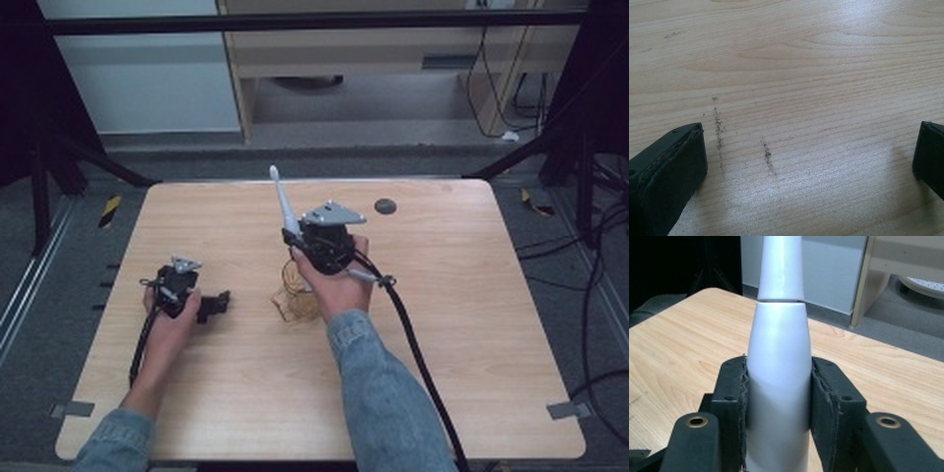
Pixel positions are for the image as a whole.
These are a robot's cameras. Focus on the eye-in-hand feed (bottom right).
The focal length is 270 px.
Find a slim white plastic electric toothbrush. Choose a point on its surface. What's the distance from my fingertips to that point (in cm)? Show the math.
Where the fingertips would meet: at (775, 377), depth ≈ 11.2 cm
Slim white plastic electric toothbrush: at (777, 393), depth ≈ 8.9 cm
Forward = object depth - fingertip depth = 8.9 - 11.2 = -2.3 cm
Right of the fingertips ≈ -0.1 cm
Down from the fingertips ≈ 0.4 cm
Straight-line distance = √(forward² + right² + down²) = √((-2.3)² + (-0.1)² + 0.4²) = 2.3 cm
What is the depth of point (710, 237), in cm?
132.5
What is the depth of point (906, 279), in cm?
157.0
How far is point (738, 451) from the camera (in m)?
0.08
